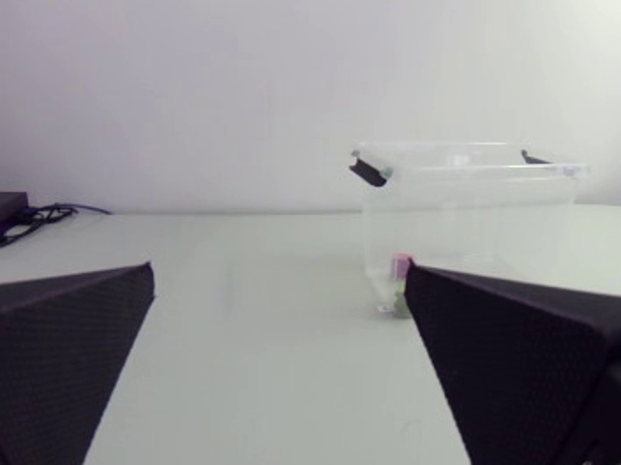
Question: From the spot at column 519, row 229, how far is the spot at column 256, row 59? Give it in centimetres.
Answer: 53.8 cm

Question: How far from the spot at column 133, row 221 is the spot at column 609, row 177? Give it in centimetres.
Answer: 118.4 cm

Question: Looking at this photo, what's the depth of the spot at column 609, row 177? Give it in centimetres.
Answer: 86.9 cm

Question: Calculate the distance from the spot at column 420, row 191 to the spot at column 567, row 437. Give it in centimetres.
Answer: 34.7 cm

